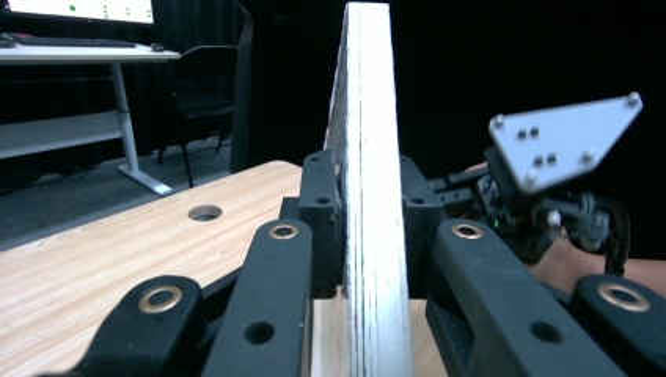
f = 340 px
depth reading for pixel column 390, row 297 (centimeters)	7.0
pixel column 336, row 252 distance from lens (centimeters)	8.5
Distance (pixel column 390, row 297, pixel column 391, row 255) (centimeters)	0.9
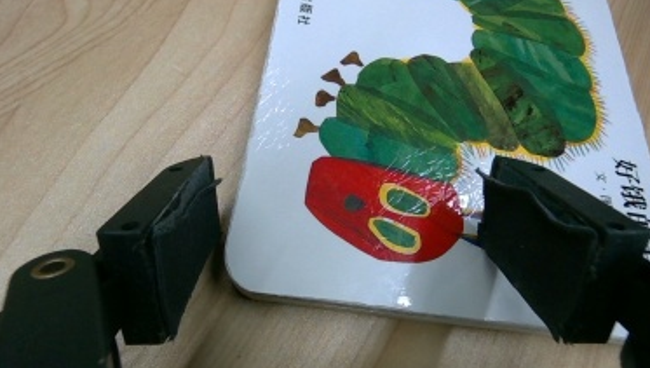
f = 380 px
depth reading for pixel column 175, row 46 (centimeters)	12.7
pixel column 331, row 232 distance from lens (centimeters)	9.8
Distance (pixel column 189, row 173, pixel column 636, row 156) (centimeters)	13.2
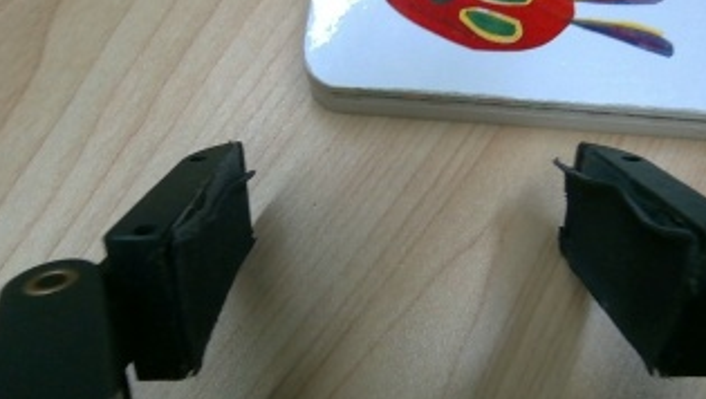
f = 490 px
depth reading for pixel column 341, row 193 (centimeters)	10.9
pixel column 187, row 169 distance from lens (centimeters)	8.3
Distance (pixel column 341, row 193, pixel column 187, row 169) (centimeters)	3.7
